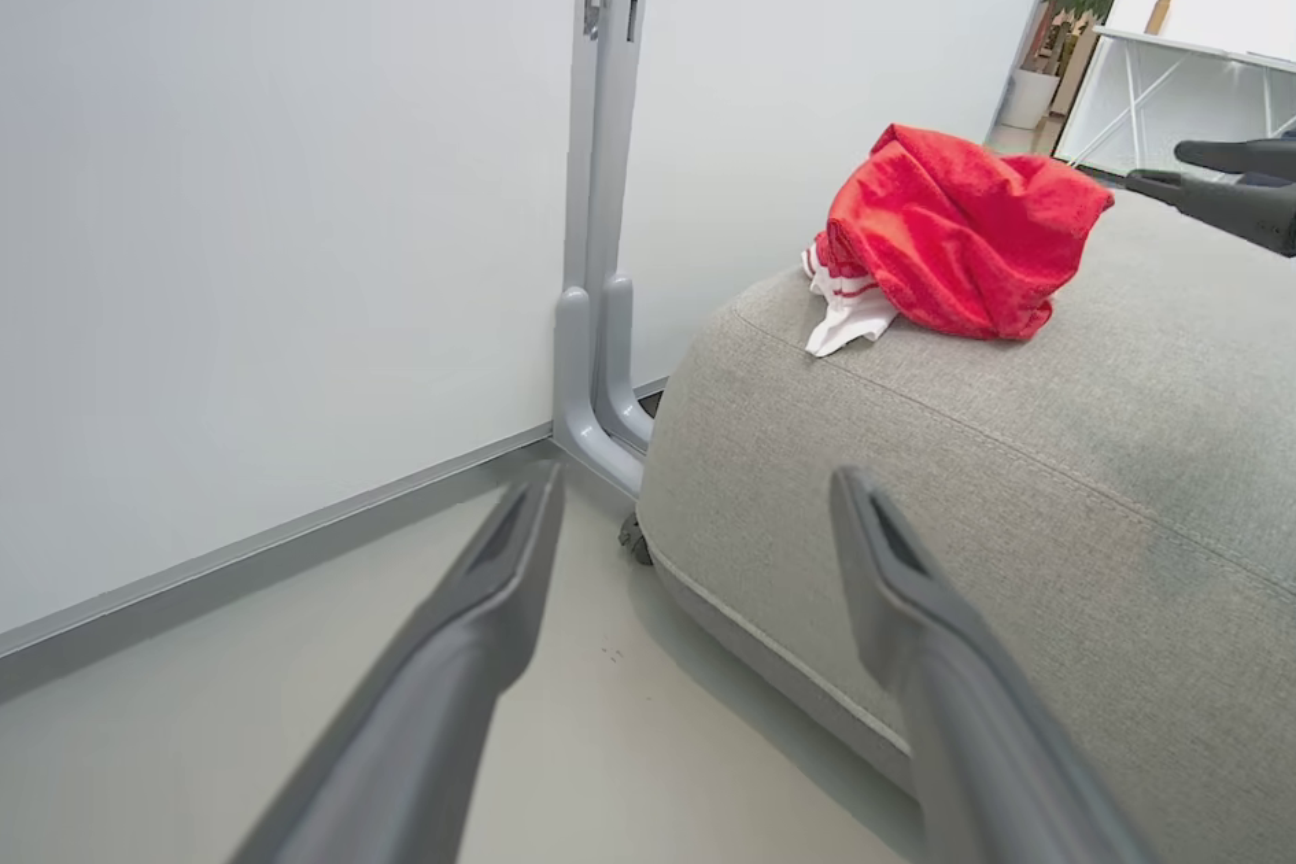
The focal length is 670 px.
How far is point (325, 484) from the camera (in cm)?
59.3
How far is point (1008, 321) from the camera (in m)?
0.408
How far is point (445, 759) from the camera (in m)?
0.064
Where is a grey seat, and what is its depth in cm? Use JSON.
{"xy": [1203, 482], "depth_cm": 34.0}
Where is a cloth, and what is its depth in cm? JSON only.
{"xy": [861, 310], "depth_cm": 43.2}
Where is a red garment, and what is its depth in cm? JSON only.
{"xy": [966, 221], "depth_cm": 42.7}
